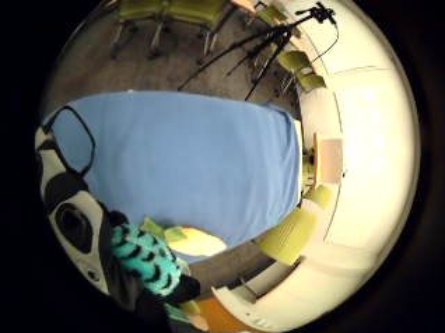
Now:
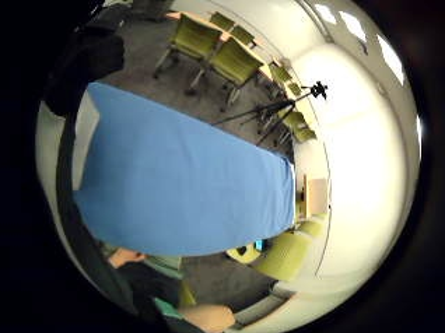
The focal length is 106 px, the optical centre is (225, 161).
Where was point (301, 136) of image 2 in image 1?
[307, 83]
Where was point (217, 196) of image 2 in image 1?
[142, 210]
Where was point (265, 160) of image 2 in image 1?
[244, 118]
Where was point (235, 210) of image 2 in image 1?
[185, 222]
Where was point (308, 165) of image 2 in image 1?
[318, 121]
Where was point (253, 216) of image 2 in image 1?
[226, 219]
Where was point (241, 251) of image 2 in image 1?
hidden
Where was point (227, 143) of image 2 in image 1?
[142, 107]
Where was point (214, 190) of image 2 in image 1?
[134, 203]
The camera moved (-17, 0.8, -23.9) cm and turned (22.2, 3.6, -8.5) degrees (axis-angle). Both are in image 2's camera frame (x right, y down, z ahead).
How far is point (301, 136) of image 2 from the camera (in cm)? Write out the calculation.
Match in image 1: (307, 83)
Lens distortion: too large to triangulate
Depth by eye ~ 187.7 cm
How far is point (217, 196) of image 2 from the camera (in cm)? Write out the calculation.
Match in image 1: (142, 210)
Lens distortion: too large to triangulate
Depth by eye ~ 35.0 cm
